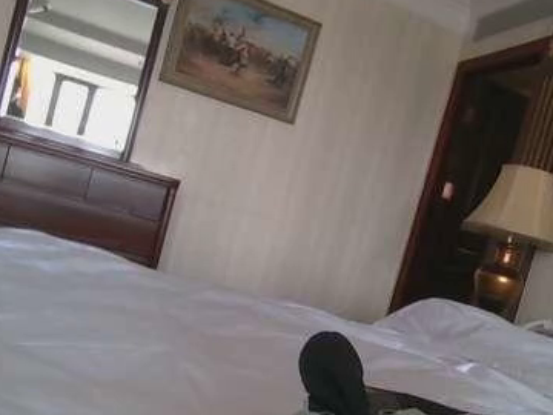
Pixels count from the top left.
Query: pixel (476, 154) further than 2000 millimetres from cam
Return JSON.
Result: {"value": true}
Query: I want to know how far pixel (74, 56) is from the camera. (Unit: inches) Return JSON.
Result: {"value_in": 127.5}
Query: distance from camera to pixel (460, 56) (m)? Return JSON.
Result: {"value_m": 3.917}
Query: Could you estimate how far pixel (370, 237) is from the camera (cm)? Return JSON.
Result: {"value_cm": 383.2}
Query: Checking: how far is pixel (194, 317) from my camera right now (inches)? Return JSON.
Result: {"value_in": 38.4}
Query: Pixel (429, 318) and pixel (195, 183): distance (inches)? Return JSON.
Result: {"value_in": 82.1}
